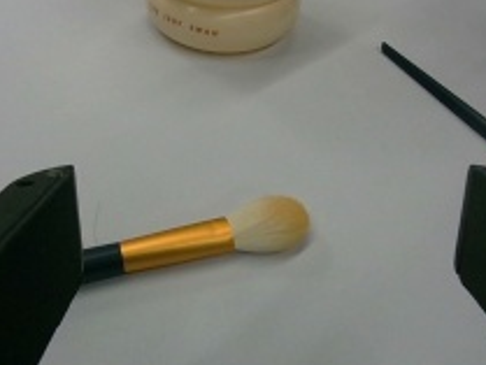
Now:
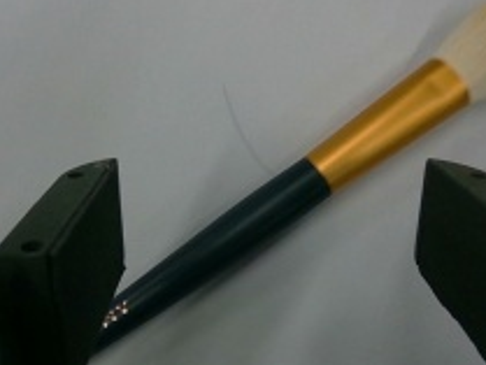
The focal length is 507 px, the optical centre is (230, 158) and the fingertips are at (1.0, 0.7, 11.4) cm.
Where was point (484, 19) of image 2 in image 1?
[257, 202]
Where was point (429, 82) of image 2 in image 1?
[211, 226]
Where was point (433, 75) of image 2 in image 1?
[215, 223]
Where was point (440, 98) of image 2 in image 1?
[215, 238]
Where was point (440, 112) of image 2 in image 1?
[211, 246]
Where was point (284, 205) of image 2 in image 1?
[90, 266]
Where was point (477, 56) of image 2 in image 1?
[243, 219]
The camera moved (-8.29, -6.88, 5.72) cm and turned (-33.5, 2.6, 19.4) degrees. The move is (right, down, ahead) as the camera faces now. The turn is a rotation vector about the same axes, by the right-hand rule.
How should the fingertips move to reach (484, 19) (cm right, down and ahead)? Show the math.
In image 1: (257, 202)
Lens distortion: small
Corrected for the turn = (257, 202) rotated by (33.5, -2.6, -19.4) degrees = (195, -121)
Disparity in x = 195 - 484 = -289 px
Pixels from centre = 195 - 230 = -35 px
Depth = (focal length × move right - pixels from centre × move ahead) / disparity = (507 × (-8.29) - (-35) × 5.72) / (-289) = (-4203.03 - (-200.2)) / (-289) = -4002.83 / (-289) = 13.9 cm
Right of the camera = (x - centre x) × depth / focal length = (484 - 230) × 13.9 / 507 = 7.0 cm
Down from the camera = (y - centre y) × depth / focal length = (19 - 158) × 13.9 / 507 = -3.8 cm
Offset = (right, down, depth) - fingertips = (7.0, -3.8, 13.9) - (1.0, 0.7, 11.4) = (6.0, -4.5, 2.5) cm
Is that point where the fingertips would close? no
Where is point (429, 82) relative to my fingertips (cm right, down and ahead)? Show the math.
In image 1: (211, 226)
Lens distortion: small
Corrected for the turn = (211, 226) rotated by (33.5, -2.6, -19.4) degrees = (156, -74)
Disparity in x = 156 - 429 = -273 px
Pixels from centre = 156 - 230 = -74 px
Depth = (focal length × move right - pixels from centre × move ahead) / disparity = (507 × (-8.29) - (-74) × 5.72) / (-273) = (-4203.03 - (-423.28)) / (-273) = -3779.75 / (-273) = 13.8 cm
Right of the camera = (x - centre x) × depth / focal length = (429 - 230) × 13.8 / 507 = 5.4 cm
Down from the camera = (y - centre y) × depth / focal length = (82 - 158) × 13.8 / 507 = -2.1 cm
Offset = (right, down, depth) - fingertips = (5.4, -2.1, 13.8) - (1.0, 0.7, 11.4) = (4.4, -2.8, 2.4) cm
Is that point where the fingertips would close? no
